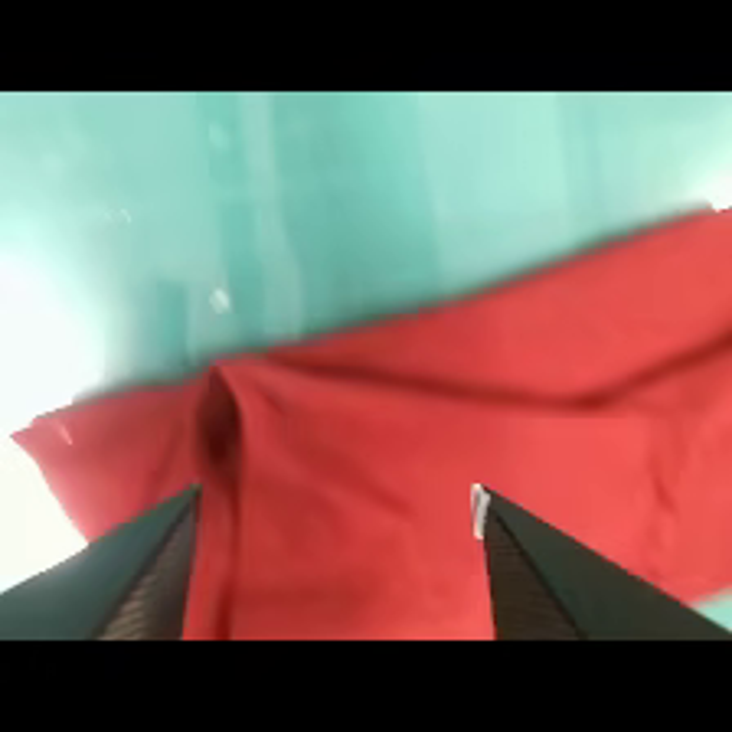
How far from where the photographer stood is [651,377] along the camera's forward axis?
0.326 metres

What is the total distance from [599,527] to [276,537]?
13.8 cm

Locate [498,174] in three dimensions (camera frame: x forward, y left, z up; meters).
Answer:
(0.297, -0.059, 0.077)

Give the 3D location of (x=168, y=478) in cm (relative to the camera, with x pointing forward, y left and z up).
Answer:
(27.6, 6.1, -3.5)

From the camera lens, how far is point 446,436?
305 mm

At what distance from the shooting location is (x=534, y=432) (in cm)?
31.3

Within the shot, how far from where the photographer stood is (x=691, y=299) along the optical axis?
319 millimetres

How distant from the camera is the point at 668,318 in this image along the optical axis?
0.320 m

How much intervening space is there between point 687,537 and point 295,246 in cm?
21.4

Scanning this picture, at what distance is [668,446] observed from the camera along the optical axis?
1.075ft

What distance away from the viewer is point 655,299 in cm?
31.5

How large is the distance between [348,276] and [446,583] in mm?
129

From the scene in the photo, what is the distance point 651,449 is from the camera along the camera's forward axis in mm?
326

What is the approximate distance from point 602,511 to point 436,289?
0.120m

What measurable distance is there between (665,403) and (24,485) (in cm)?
25.0

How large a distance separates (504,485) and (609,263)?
97mm

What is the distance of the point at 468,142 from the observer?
29.3 centimetres

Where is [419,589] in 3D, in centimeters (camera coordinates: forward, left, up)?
(31.4, -3.1, -8.5)
